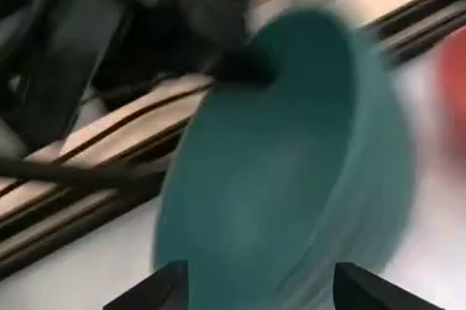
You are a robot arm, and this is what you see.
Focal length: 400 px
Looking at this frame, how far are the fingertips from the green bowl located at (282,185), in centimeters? 14.9
